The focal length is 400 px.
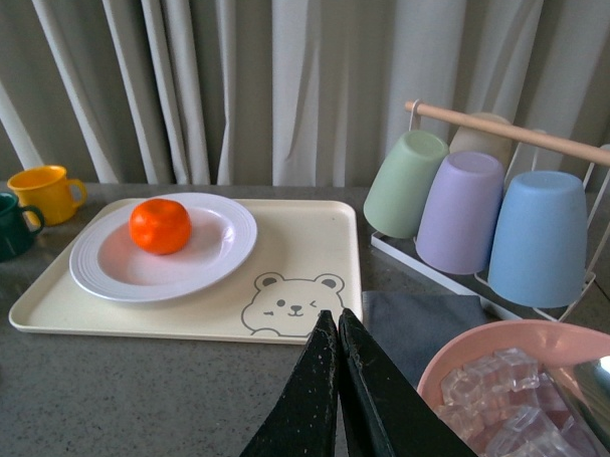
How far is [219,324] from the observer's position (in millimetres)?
412

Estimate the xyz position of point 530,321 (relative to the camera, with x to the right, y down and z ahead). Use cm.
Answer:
(16.3, 6.8, 28.7)

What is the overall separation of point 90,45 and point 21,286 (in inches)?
14.30

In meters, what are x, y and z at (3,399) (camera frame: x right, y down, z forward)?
(-0.267, 0.151, 0.350)

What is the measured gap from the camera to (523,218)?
1.099 feet

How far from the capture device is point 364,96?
1.987ft

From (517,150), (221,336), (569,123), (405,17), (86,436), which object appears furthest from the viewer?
(569,123)

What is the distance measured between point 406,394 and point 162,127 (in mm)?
666

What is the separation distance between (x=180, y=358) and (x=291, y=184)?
1.222 feet

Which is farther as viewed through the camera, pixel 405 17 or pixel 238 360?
pixel 405 17

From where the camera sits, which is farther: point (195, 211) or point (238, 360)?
point (195, 211)

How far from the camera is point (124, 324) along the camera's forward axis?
420 mm

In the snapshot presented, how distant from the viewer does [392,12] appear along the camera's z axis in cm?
53.3

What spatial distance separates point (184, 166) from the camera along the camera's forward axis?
683 mm

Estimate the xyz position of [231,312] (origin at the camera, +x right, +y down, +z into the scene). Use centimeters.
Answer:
(-7.9, 9.1, 42.8)

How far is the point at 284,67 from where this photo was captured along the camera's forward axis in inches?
21.78

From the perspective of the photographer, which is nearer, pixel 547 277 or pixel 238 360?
pixel 547 277

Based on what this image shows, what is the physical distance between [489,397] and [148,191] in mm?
597

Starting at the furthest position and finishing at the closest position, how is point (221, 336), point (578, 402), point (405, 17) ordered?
point (405, 17) > point (221, 336) > point (578, 402)

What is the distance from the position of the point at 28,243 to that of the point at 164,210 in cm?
22.3

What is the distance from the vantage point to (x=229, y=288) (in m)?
0.462

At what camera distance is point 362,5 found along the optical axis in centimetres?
52.7

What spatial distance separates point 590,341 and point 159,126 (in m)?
0.626
